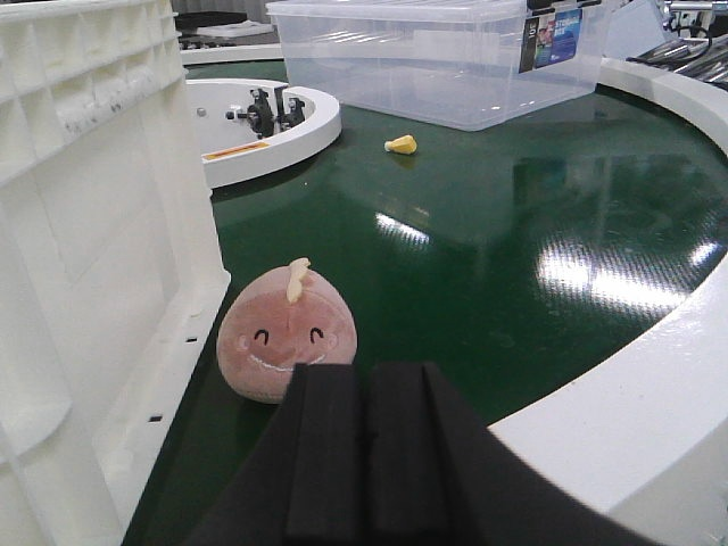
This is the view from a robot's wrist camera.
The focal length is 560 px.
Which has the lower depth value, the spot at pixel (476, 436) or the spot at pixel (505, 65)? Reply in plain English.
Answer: The spot at pixel (476, 436) is in front.
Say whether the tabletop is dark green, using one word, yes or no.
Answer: Yes
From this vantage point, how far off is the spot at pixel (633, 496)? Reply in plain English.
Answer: Its depth is about 0.239 m.
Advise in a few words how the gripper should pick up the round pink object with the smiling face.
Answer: Grip gently around its sides.
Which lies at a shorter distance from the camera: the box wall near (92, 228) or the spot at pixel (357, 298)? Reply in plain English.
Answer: Closer: the box wall near (92, 228)
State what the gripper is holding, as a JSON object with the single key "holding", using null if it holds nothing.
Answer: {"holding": null}
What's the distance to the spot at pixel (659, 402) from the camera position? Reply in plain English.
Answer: The spot at pixel (659, 402) sits about 0.281 m away.
